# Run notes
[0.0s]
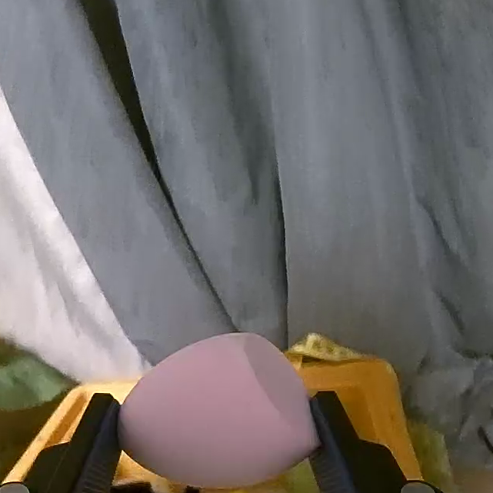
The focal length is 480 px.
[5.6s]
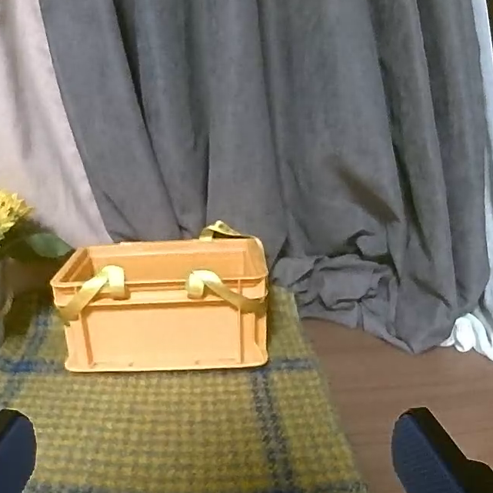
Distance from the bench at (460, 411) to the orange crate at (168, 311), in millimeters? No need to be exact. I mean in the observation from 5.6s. 415 mm
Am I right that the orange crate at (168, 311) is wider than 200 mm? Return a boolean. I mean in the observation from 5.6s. True
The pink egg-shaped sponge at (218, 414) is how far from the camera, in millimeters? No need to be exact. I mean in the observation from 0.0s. 102 mm
